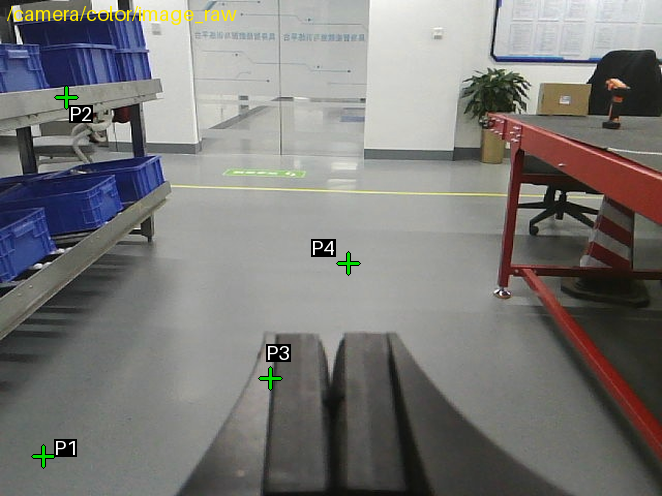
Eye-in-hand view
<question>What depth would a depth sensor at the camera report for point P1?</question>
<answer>1.30 m from the camera.</answer>
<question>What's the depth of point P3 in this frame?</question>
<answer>Roughly 0.10 m.</answer>
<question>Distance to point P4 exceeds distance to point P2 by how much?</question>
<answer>Depth difference is 0.72 m.</answer>
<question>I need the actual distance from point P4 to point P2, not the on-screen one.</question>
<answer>Roughly 1.38 m in a straight line.</answer>
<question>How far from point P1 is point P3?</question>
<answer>I'd say 1.50 m.</answer>
